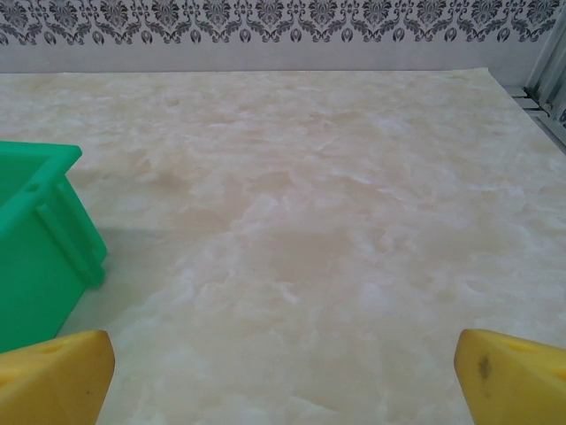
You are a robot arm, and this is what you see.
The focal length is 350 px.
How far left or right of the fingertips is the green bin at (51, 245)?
left by 11.5 cm
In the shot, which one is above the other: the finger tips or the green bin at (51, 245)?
the green bin at (51, 245)
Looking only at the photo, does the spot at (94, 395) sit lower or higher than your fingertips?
lower
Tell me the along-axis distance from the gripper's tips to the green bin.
approximately 8.0 cm
